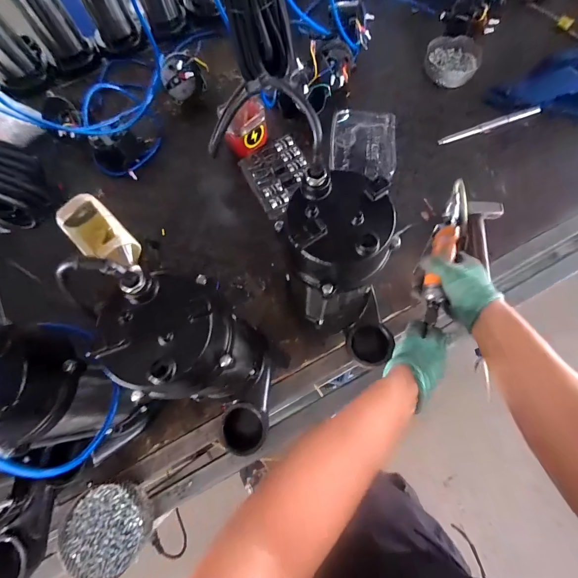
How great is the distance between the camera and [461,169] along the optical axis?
2.353ft

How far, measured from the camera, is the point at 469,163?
2.348 feet

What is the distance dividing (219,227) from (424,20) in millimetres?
770

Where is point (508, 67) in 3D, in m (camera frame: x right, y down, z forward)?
(0.524, -0.527, 0.758)

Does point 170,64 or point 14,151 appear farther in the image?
point 170,64

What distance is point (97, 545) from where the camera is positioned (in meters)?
0.525

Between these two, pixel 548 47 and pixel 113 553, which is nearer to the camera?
pixel 113 553

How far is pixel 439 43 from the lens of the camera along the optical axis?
0.783m

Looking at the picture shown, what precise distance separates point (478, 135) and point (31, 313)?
1094mm

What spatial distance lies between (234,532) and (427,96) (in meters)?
0.952

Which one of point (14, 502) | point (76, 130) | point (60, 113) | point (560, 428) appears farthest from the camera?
point (60, 113)

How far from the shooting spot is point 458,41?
0.802m

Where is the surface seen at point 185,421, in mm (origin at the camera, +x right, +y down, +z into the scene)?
(-195, 251, 603)

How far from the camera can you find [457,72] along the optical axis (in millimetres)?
777

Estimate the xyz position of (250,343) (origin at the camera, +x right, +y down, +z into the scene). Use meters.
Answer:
(-0.065, 0.092, 0.534)

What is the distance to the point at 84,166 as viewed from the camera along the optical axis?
77.2 centimetres

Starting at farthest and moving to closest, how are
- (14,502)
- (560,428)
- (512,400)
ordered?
(14,502) > (512,400) > (560,428)

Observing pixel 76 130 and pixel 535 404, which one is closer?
pixel 535 404

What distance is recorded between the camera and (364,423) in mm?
346

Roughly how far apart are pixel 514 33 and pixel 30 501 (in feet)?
4.466

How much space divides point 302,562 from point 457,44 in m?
1.088

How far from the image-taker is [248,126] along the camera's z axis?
68.6 cm

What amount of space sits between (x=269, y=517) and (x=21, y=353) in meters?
0.283
